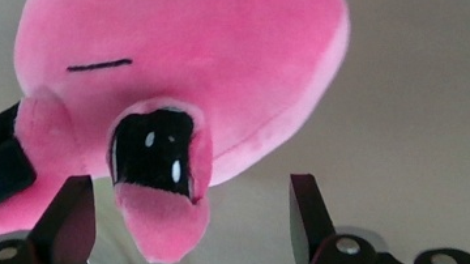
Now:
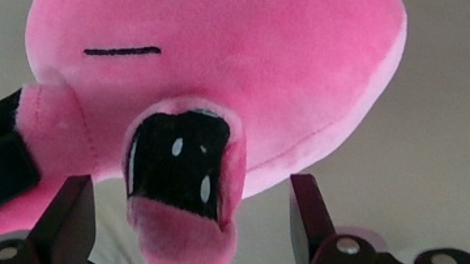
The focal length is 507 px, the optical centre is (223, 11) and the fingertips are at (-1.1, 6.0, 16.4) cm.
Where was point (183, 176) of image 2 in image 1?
[156, 162]
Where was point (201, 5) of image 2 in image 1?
[163, 19]
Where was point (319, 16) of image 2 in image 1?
[265, 17]
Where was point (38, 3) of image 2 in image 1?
[22, 30]
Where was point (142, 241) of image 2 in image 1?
[128, 219]
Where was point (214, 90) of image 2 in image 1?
[180, 90]
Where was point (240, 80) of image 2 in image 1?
[201, 79]
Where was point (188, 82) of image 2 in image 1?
[157, 86]
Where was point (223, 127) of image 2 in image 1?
[187, 119]
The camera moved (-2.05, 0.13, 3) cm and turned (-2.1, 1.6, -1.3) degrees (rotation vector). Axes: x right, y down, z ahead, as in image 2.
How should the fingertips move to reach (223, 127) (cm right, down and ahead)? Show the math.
Match in image 1: (187, 119)
Lens distortion: small
Corrected for the turn = (187, 119) rotated by (2.1, -1.6, 1.3) degrees = (171, 99)
Disparity in x = 171 − 223 = -52 px
Pixels from centre = 171 − 223 = -52 px
Depth = (focal length × move right − pixels from centre × move ahead) / disparity = (507 × (-2.05) − (-52) × 3) / (-52) = (-1039.35 − (-156)) / (-52) = -883.35 / (-52) = 17.0 cm
Right of the camera = (x − centre x) × depth / focal length = (223 − 223) × 17.0 / 507 = 0.0 cm
Down from the camera = (y − centre y) × depth / focal length = (127 − 11) × 17.0 / 507 = 3.9 cm
From the fingertips = (right, down, depth) − fingertips = (0.0, 3.9, 17.0) − (-1.1, 6.0, 16.4) = (1.1, -2.1, 0.6) cm
If I closed now, would that point be between the fingertips? no
